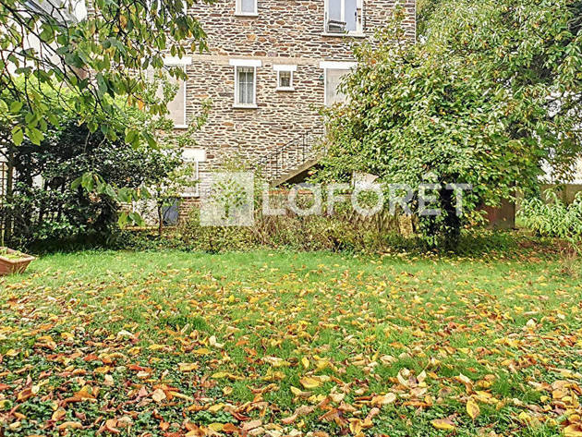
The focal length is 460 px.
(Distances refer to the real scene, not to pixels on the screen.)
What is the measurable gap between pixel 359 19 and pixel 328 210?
9583 mm

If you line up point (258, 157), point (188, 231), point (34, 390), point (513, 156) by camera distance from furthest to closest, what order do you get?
point (258, 157), point (188, 231), point (513, 156), point (34, 390)

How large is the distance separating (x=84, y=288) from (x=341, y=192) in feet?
16.3

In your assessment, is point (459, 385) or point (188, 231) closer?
point (459, 385)

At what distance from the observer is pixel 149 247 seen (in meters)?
9.55

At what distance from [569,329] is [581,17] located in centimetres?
712

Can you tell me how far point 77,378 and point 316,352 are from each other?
5.30 ft

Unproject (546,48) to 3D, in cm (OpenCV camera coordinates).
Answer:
(487, -324, 818)

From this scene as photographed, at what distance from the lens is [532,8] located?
26.3 feet

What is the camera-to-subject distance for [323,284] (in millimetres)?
5954

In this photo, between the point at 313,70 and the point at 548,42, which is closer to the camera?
the point at 548,42

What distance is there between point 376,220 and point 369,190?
606mm

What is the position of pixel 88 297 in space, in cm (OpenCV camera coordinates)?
(-212, 83, 517)

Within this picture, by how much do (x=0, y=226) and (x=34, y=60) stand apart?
25.8 ft

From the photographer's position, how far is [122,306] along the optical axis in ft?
15.7

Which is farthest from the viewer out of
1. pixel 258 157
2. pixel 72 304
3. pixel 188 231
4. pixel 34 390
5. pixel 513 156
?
pixel 258 157

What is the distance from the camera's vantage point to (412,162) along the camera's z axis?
310 inches

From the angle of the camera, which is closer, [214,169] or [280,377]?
[280,377]

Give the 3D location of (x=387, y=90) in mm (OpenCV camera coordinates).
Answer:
(1932, -2548, 8846)

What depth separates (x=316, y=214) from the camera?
9224mm

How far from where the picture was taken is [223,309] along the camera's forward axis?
4.74 metres

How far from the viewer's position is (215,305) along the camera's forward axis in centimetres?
486

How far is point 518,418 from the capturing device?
2.55 meters
